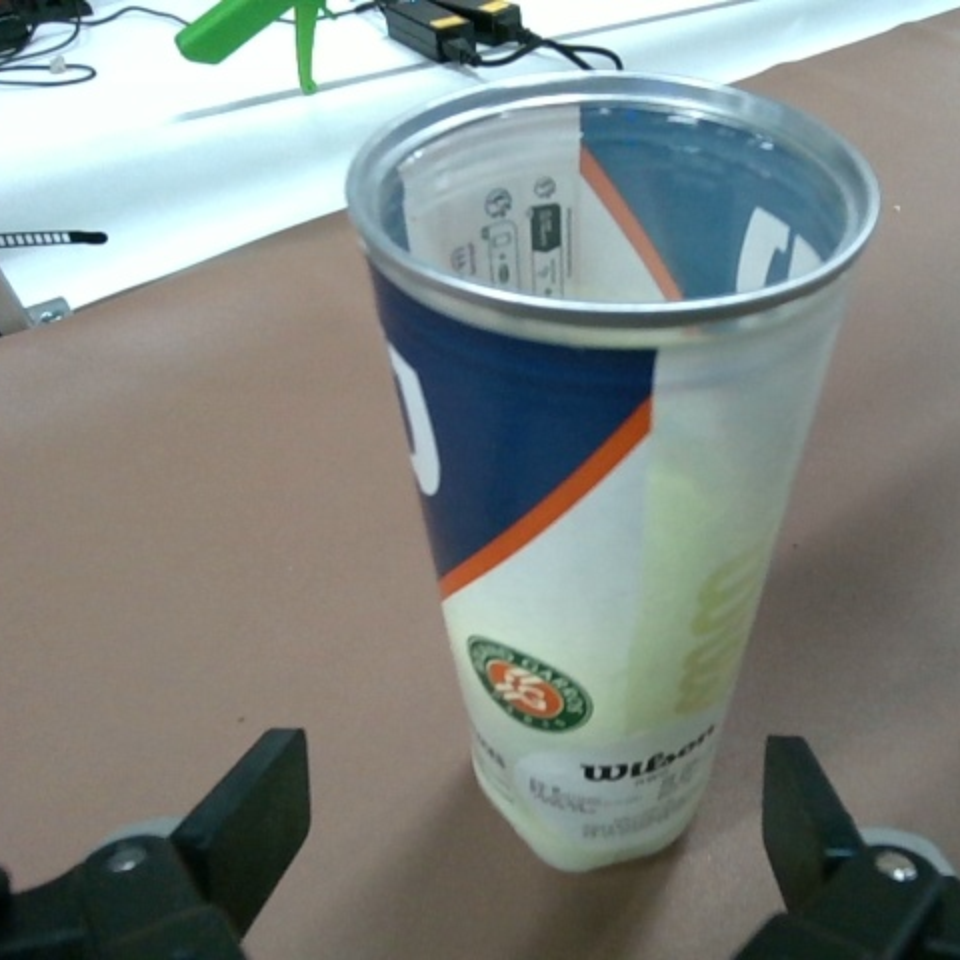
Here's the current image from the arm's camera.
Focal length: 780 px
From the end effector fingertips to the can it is 11.1 centimetres.
